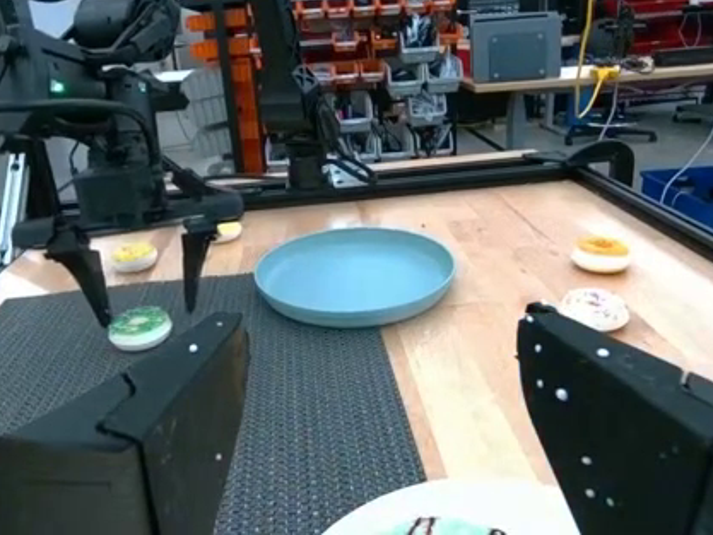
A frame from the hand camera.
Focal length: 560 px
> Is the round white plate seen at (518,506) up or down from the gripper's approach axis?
Go down.
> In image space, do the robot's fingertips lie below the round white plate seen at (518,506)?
No.
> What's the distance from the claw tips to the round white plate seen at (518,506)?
I'd put it at 19 centimetres.
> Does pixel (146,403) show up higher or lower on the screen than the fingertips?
In the picture, pixel (146,403) appears lower than the fingertips.
